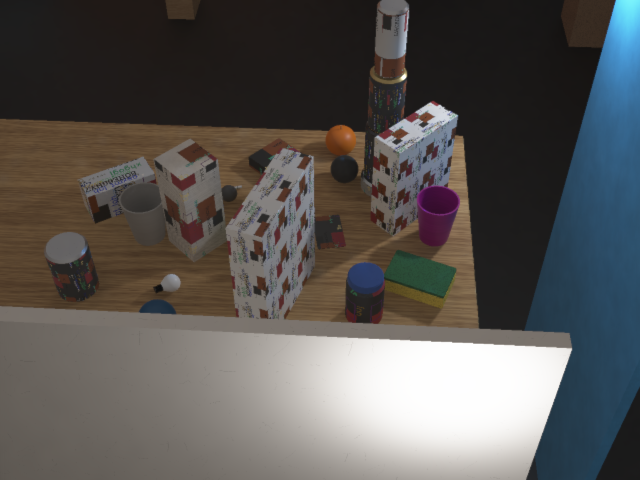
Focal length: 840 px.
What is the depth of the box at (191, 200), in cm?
152.3
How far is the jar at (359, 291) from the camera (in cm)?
138.5
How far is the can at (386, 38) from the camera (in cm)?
141.9
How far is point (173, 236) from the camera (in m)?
1.58
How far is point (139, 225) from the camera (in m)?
1.55
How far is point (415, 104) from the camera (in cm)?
309.4
